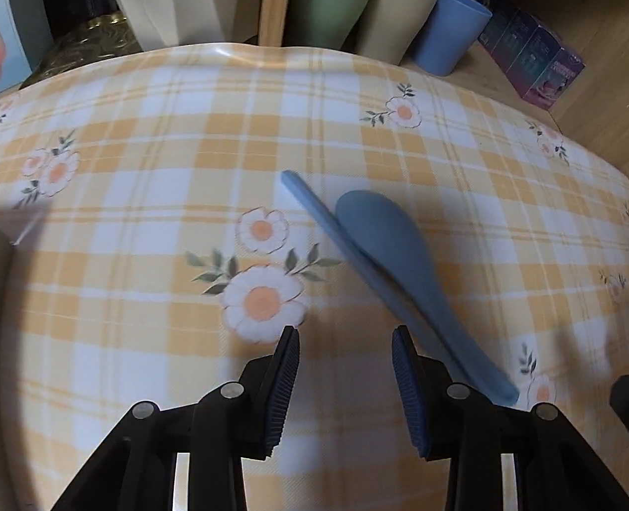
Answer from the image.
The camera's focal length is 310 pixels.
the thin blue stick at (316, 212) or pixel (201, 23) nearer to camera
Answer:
the thin blue stick at (316, 212)
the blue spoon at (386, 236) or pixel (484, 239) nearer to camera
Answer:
the blue spoon at (386, 236)
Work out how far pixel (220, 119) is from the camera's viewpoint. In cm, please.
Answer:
18.3 cm
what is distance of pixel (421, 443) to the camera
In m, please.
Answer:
0.065 m
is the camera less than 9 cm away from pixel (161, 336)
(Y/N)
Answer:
N
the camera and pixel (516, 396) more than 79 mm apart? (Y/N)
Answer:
Y
